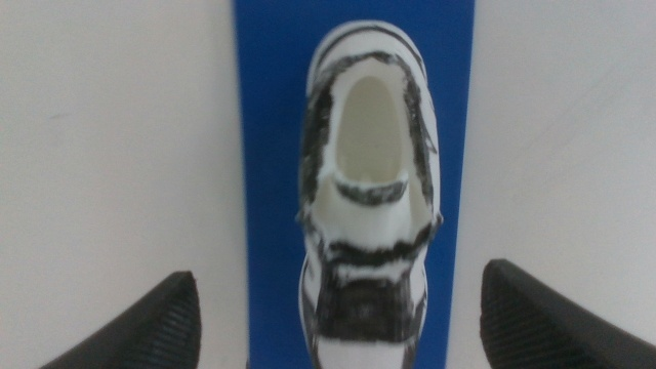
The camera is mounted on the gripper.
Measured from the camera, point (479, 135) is 20.5 centimeters away.
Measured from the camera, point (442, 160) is 20.7 centimeters away.
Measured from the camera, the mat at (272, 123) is 21.1 centimeters away.
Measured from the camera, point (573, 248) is 21.2 centimeters away.
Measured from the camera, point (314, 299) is 15.5 centimeters away.
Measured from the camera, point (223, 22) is 20.5 centimeters away.
